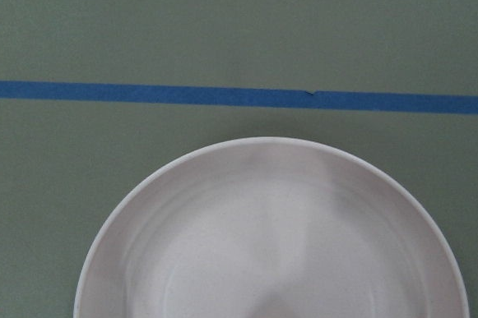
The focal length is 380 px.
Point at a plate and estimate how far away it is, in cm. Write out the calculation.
Location: (254, 231)
Edges: (86, 258), (453, 258)
Span in pixels = 453 - 86 = 367 px
True span ~ 18.1 cm
Distance = focal length * true span / span in pixels = 380 * 18.1 / 367 = 18.7 cm
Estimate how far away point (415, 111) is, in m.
0.209
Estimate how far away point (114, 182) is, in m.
0.221
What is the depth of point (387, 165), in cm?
21.1
